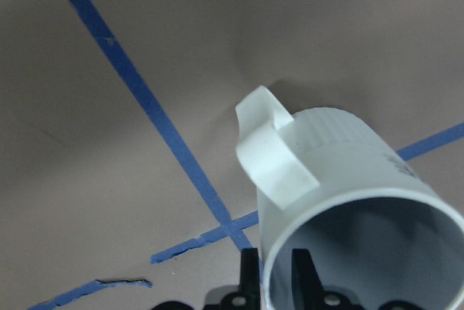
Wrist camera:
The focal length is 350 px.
The TCP must translate sideways to align with the cup, by 2cm right.
To aim directly at the cup, the end effector must shift, in its own camera frame, up.
